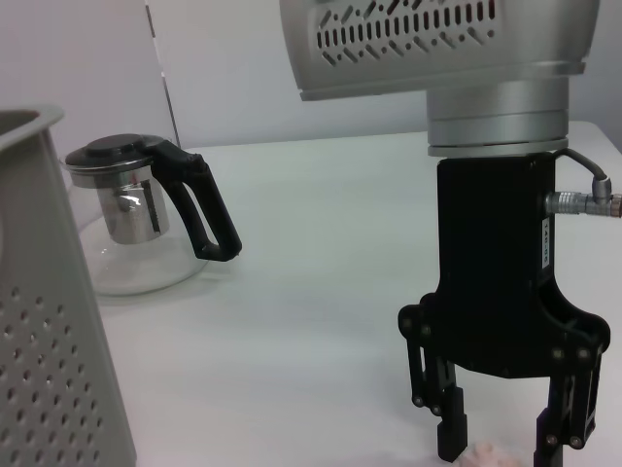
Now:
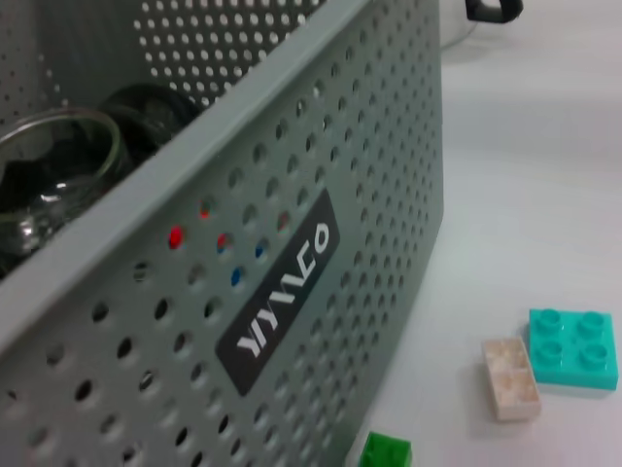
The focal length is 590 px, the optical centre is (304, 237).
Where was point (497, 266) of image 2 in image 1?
out of view
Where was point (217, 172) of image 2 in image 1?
out of view
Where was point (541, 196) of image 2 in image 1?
[236, 437]
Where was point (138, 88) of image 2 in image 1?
out of view
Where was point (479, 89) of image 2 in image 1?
[203, 325]
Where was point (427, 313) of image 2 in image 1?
out of view
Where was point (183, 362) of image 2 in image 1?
out of view
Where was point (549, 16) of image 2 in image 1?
[273, 250]
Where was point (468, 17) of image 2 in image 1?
[196, 256]
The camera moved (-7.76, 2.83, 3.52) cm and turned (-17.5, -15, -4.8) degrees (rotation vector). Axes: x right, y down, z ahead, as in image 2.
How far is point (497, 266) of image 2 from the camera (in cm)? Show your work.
In image 1: out of view, so can't triangulate
Depth ≈ 28.4 cm
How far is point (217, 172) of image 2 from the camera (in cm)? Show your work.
In image 1: out of view, so can't triangulate
Depth ≈ 11.9 cm
